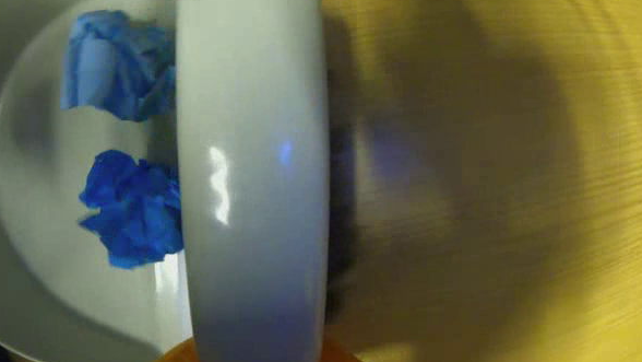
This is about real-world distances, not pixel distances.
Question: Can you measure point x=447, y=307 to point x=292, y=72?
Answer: ~5.0 inches.

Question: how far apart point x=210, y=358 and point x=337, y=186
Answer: ~3.3 inches.

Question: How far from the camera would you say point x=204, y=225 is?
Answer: ~3.3 inches.

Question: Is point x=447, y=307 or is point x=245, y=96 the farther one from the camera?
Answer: Point x=447, y=307.

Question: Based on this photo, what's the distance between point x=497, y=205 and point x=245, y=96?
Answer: ~4.3 inches.

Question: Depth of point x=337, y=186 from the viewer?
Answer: ~5.4 inches.

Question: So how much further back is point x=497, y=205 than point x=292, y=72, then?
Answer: ~1.9 inches.

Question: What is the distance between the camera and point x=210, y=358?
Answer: ~3.4 inches.

